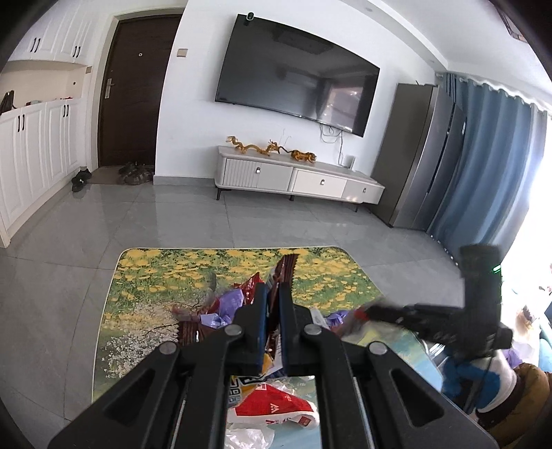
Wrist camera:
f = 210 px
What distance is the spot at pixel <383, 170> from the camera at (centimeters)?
220.8cm
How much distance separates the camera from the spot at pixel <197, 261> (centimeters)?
43.3cm
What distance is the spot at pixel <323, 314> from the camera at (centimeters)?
38.0cm
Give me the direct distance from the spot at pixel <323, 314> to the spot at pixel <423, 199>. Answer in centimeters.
242.4cm
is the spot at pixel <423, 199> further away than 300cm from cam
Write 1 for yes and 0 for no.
0
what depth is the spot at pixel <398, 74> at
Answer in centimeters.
167.2cm
